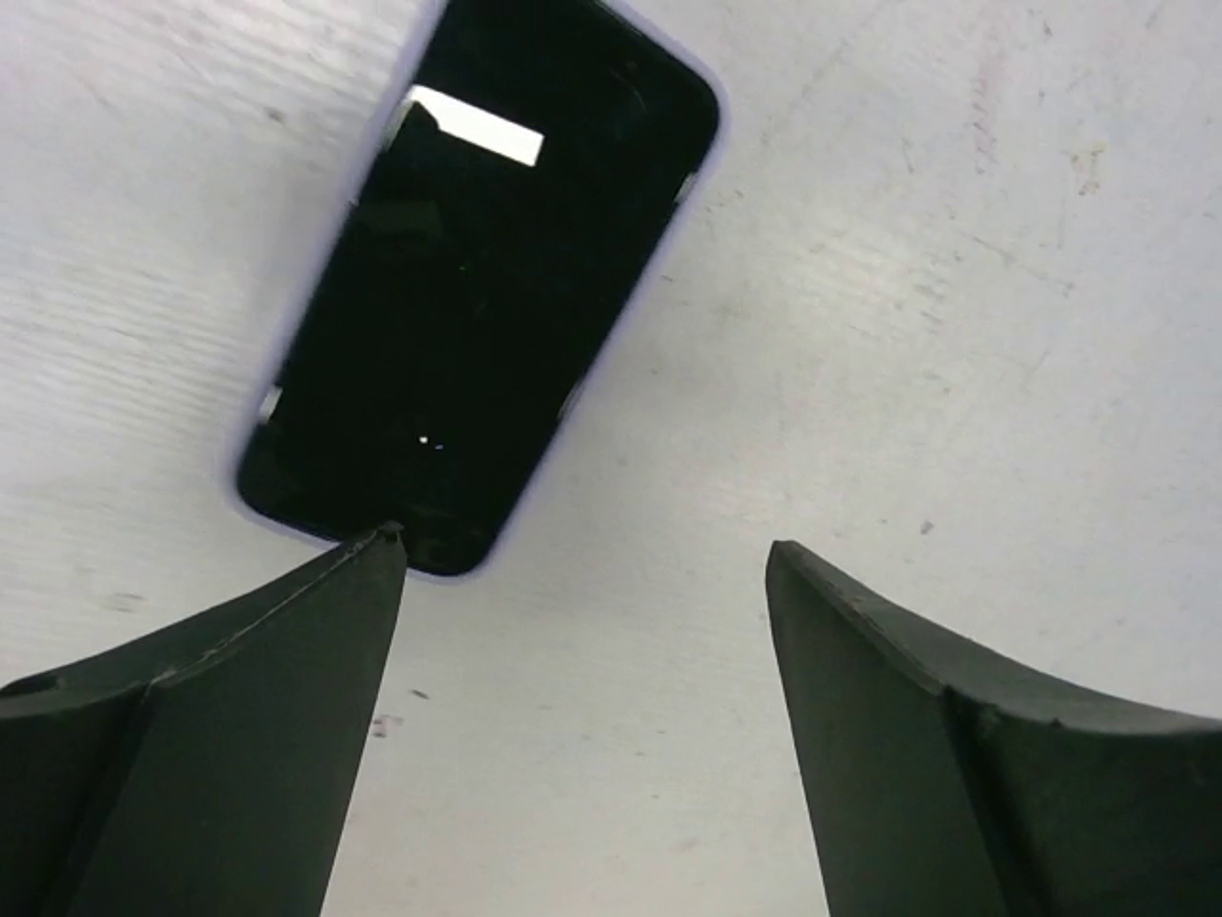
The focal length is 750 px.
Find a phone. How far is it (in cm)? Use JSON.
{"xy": [545, 144], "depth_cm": 18.3}
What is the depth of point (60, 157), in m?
0.16
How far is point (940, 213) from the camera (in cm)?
22.6
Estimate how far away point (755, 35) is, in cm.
19.1
